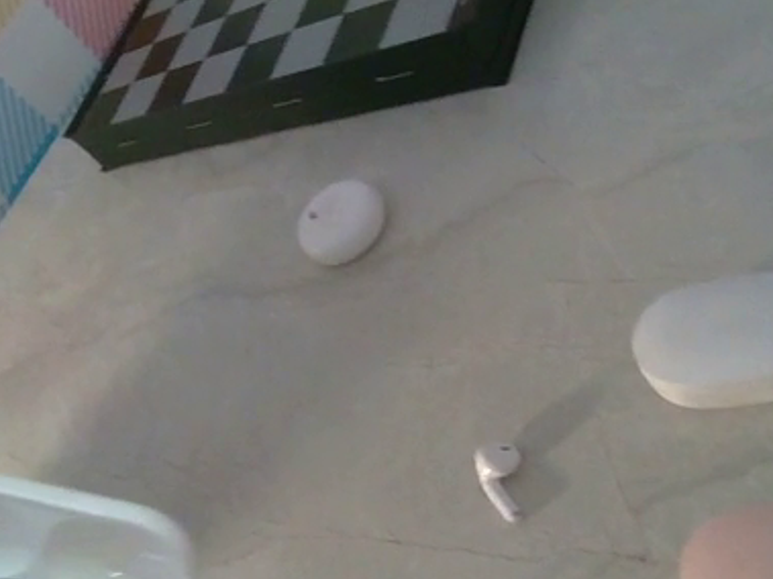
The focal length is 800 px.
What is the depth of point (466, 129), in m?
0.418
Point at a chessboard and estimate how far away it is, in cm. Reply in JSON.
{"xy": [353, 5], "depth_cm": 46.3}
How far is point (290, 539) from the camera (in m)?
0.354
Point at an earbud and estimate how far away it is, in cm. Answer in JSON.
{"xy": [494, 459], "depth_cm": 30.2}
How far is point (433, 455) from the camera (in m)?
0.332
